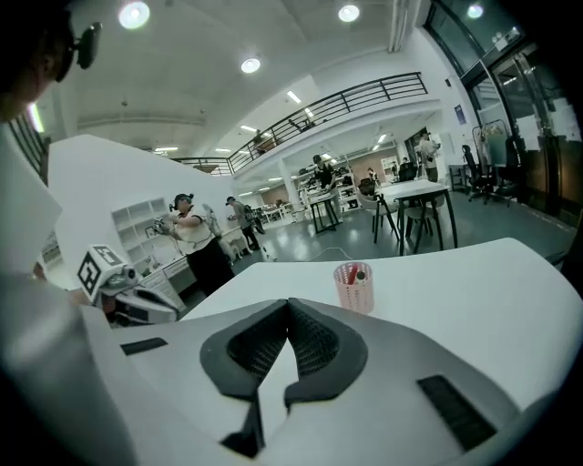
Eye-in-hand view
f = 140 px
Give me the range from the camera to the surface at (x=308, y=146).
About 407.3 cm from the camera.
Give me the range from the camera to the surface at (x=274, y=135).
About 448.5 cm from the camera.
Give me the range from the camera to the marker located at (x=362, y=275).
About 26.8 cm from the camera.
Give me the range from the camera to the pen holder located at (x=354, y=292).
About 26.1 cm from the camera.
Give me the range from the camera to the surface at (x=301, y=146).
About 410.4 cm from the camera.
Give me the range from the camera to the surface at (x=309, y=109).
About 380.4 cm from the camera.
